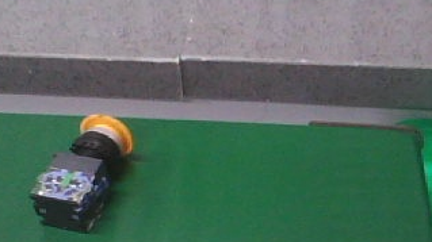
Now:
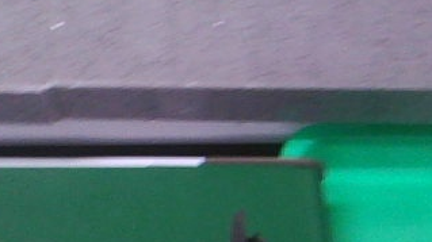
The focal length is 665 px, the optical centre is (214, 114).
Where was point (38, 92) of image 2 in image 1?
[174, 62]
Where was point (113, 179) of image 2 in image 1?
[233, 130]
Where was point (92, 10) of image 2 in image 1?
[219, 11]
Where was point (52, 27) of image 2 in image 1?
[185, 21]
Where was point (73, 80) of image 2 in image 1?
[203, 55]
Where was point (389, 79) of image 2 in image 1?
out of view
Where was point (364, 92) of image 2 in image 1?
out of view
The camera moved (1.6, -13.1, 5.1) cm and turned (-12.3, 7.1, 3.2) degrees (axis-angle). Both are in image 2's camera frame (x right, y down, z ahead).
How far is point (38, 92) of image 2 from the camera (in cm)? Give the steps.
Match in image 1: (174, 62)
Lens distortion: small
Corrected for the turn = (174, 62) rotated by (12.3, -7.1, -3.2) degrees = (79, -84)
Disparity in y = -84 − 92 = -176 px
Pixels from centre = -84 − 114 = -198 px
Depth = (focal length × move down − pixels from centre × move ahead) / disparity = (665 × (-13.1) − (-198) × 5.1) / (-176) = (-8711.5 − (-1009.8)) / (-176) = -7701.7 / (-176) = 43.8 cm
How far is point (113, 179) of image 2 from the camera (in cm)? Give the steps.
Match in image 1: (233, 130)
Lens distortion: small
Corrected for the turn = (233, 130) rotated by (12.3, -7.1, -3.2) degrees = (147, -13)
Disparity in y = -13 − 179 = -192 px
Pixels from centre = -13 − 114 = -127 px
Depth = (focal length × move down − pixels from centre × move ahead) / disparity = (665 × (-13.1) − (-127) × 5.1) / (-192) = (-8711.5 − (-647.7)) / (-192) = -8063.8 / (-192) = 42.0 cm
